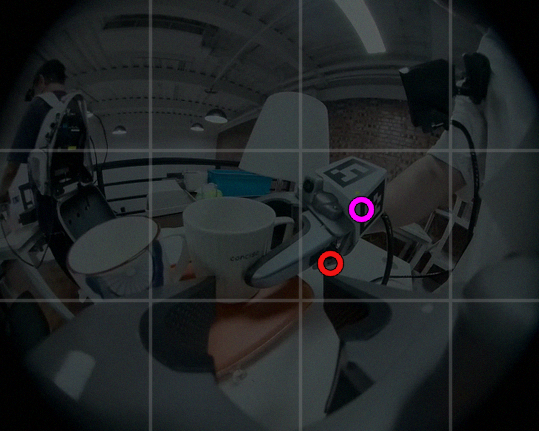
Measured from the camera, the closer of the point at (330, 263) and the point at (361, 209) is the point at (361, 209).
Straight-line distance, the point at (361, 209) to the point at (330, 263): 7.6 centimeters.
